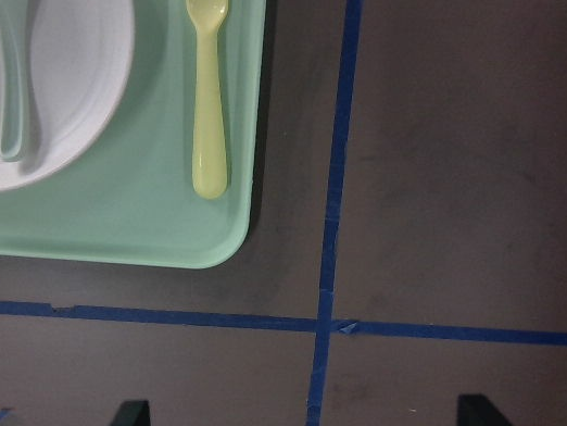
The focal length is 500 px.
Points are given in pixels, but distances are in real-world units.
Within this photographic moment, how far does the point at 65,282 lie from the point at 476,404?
0.934 feet

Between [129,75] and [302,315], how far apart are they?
19.7cm

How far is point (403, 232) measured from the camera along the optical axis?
348 mm

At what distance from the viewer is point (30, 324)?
342mm

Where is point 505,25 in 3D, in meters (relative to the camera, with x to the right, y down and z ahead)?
(0.140, -0.119, 0.328)

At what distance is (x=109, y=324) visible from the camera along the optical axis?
1.135 ft

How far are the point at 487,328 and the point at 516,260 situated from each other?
0.053m

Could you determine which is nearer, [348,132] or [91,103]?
[91,103]

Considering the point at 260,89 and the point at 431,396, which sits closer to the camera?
the point at 260,89

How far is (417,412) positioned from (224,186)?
220mm

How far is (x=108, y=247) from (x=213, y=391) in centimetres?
12.9

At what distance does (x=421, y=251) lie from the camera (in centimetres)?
35.1

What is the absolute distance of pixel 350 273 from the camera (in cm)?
35.1

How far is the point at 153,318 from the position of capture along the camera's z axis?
34.7 cm

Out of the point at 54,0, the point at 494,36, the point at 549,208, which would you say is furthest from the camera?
the point at 549,208

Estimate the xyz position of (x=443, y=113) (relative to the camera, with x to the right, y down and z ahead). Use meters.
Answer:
(0.104, -0.065, 0.336)

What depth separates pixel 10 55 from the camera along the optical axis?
30.4cm

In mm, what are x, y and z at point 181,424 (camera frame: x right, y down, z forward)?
(-75, 155, 363)

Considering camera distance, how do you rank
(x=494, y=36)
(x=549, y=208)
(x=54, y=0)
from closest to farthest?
(x=54, y=0) < (x=494, y=36) < (x=549, y=208)

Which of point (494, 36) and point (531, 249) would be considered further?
point (531, 249)

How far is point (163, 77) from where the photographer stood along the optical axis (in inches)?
12.58

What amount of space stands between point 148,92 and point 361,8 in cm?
14.4

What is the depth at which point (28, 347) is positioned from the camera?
1.131 ft
